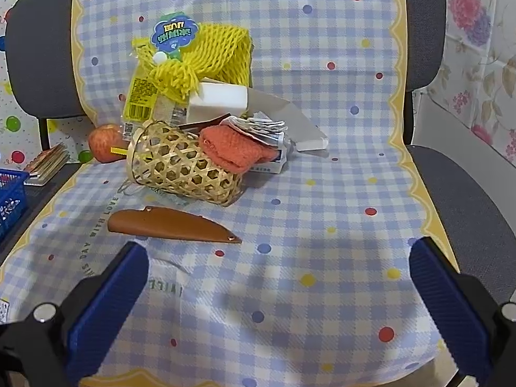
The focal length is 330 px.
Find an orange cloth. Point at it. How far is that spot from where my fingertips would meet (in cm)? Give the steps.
Where the fingertips would meet: at (279, 245), depth ≈ 12.9 cm
Orange cloth: at (235, 153), depth ≈ 35.3 cm
Ahead = object depth - fingertip depth = 35.3 - 12.9 = 22.4 cm
Right of the fingertips ≈ -4.6 cm
Down from the fingertips ≈ -3.9 cm
Distance = √(ahead² + right² + down²) = √(22.4² + (-4.6)² + (-3.9)²) = 23.2 cm
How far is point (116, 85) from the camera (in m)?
0.502
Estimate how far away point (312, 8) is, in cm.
47.3
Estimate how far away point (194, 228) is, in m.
0.347
